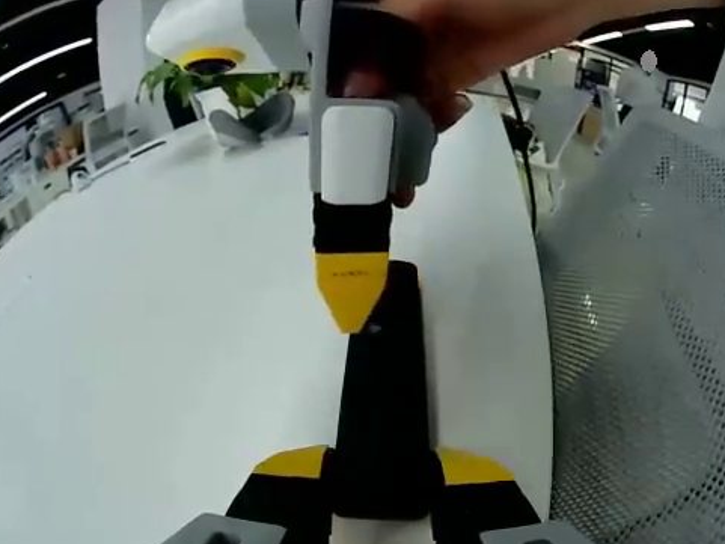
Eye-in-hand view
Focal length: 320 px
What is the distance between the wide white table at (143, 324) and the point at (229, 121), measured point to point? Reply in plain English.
Between the wide white table at (143, 324) and the point at (229, 121), the distance is 408 mm.
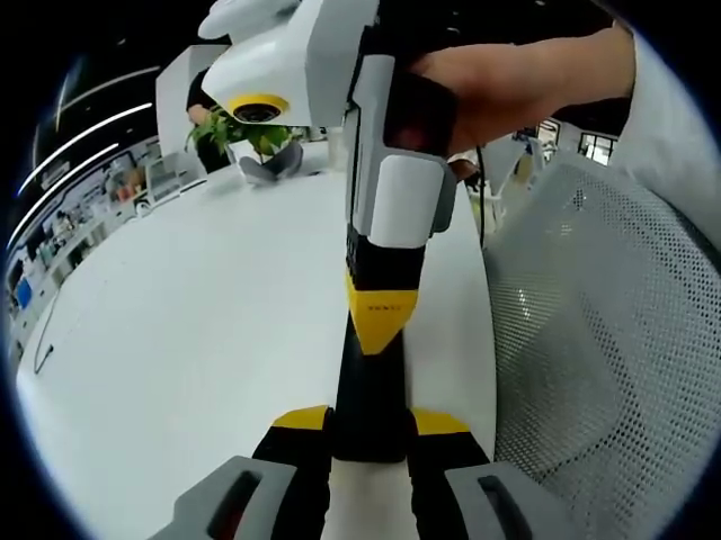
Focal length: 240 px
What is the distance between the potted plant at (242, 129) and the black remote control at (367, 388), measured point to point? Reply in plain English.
Between the potted plant at (242, 129) and the black remote control at (367, 388), the distance is 633 mm.
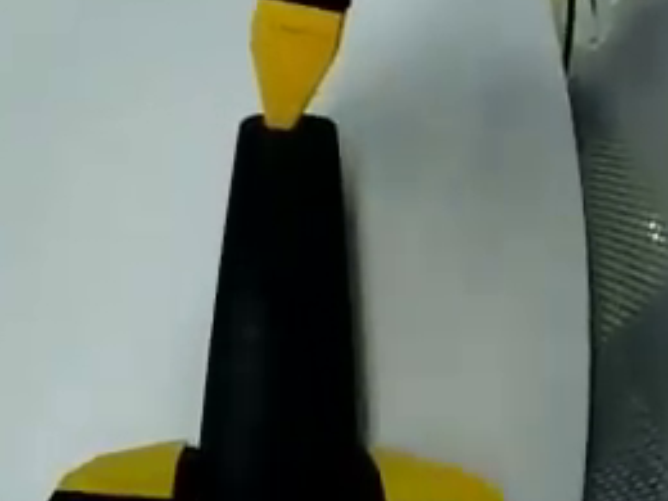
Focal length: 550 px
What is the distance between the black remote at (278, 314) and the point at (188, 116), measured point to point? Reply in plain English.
Between the black remote at (278, 314) and the point at (188, 116), the distance is 123 mm.
